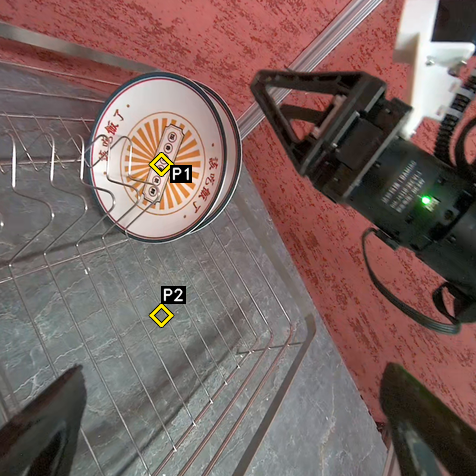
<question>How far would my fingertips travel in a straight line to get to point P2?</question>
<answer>291 mm</answer>
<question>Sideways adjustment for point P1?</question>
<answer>Left: 79 mm</answer>
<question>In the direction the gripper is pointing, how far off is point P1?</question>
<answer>275 mm</answer>
